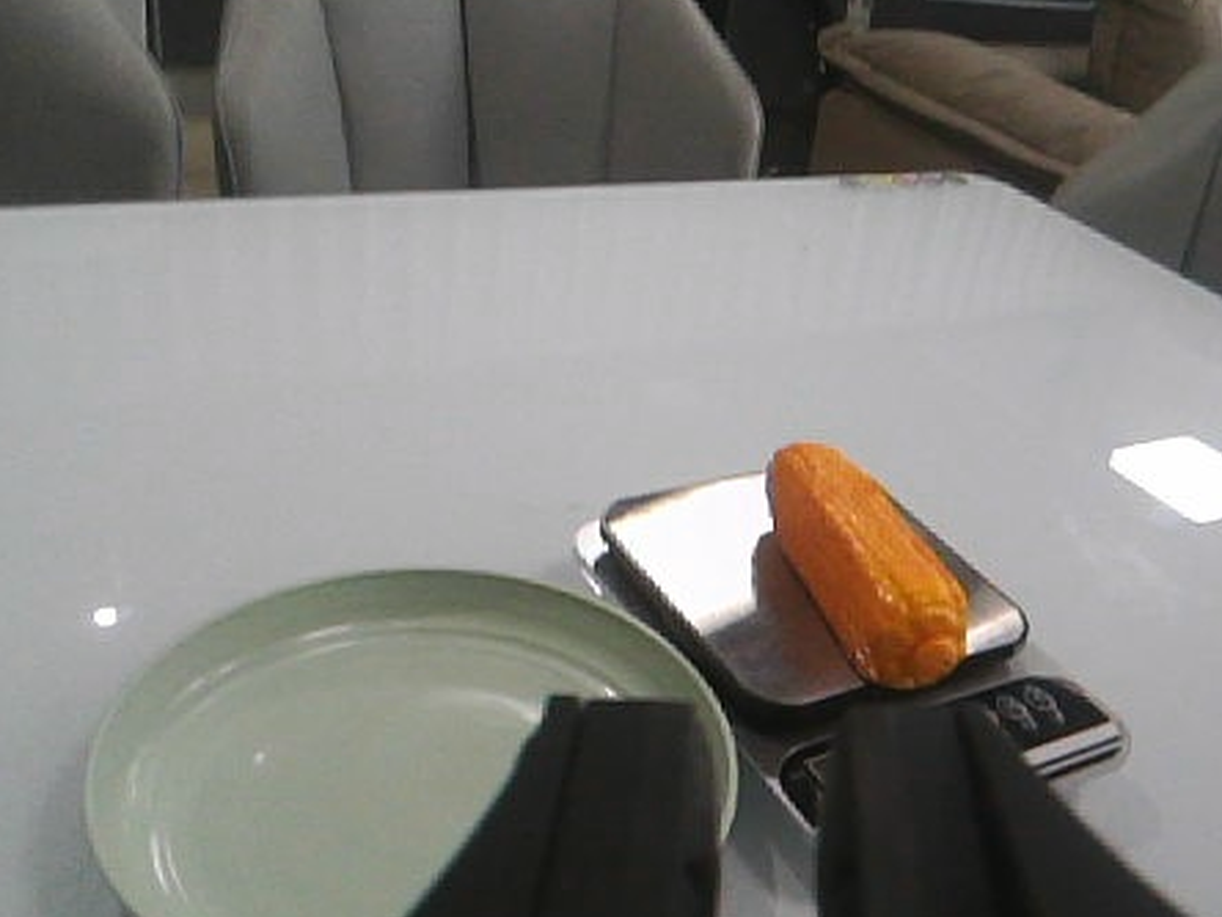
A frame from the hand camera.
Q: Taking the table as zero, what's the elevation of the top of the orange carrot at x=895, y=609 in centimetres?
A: Its top is 7.3 centimetres up.
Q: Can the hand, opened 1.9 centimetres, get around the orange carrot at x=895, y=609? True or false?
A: false
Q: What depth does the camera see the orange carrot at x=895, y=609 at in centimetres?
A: It's about 47.2 centimetres away.
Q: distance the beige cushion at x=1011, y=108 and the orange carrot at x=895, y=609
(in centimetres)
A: Estimated: 145.8 centimetres.
